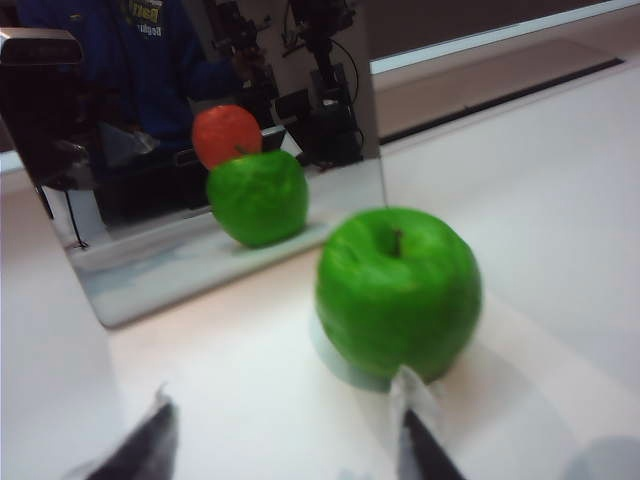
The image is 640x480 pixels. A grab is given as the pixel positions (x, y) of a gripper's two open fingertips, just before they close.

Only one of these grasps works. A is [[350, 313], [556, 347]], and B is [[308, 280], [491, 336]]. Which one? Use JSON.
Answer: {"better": "B", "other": "finger_hits_object"}

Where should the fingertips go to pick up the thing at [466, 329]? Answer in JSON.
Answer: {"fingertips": [[307, 284], [494, 310]]}

